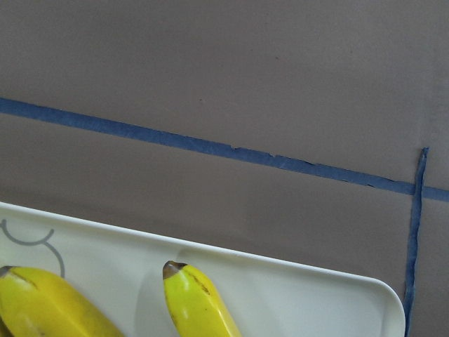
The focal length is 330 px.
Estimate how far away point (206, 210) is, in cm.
23.7
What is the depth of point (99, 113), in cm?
22.7
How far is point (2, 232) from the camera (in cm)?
20.6
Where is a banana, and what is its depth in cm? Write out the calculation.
Position in the image: (198, 312)
Edge pixels: (171, 316), (217, 291)
Apparent size = √((217 − 171)² + (316 − 291)²) = 52 px
Actual size ≈ 3.2 cm
Distance from the camera = focal length × actual size / apparent size = 330 × 3.2 / 52 = 20.3 cm
